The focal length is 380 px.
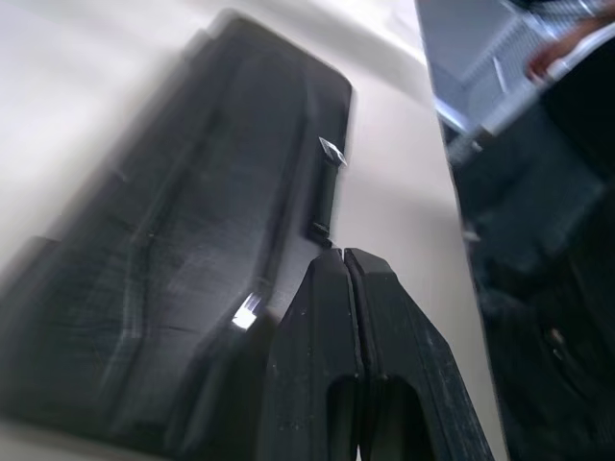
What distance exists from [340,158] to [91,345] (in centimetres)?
15.3

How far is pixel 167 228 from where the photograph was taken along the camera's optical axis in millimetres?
129

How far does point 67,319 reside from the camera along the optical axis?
10.1 cm

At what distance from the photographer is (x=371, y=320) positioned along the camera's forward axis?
0.211 feet

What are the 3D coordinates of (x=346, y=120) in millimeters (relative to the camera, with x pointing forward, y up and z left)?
(242, 71, -25)

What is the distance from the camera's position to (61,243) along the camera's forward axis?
4.48 inches

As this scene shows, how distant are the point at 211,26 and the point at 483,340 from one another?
23.9 centimetres

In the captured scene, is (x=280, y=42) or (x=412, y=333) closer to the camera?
(x=412, y=333)

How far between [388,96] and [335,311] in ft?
0.901

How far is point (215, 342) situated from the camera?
113 millimetres

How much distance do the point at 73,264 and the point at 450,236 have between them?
0.675 ft

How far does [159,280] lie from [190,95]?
10.3 centimetres

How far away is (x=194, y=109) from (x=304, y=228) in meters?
0.076

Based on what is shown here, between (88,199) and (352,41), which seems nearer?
(88,199)

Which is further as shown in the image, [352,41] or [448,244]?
[352,41]

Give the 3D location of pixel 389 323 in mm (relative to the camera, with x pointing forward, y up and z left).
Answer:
(64, -15, -14)

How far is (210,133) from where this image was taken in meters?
0.168

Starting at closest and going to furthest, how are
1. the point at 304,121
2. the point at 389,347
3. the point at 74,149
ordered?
the point at 389,347, the point at 74,149, the point at 304,121

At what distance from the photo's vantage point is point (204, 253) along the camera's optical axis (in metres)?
0.129

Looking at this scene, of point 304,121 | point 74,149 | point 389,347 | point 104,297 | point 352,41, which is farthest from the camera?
point 352,41

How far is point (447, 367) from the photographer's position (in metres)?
0.060

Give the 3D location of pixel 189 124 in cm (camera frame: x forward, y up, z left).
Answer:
(16.7, 4.7, 5.2)

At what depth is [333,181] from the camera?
19.8 cm
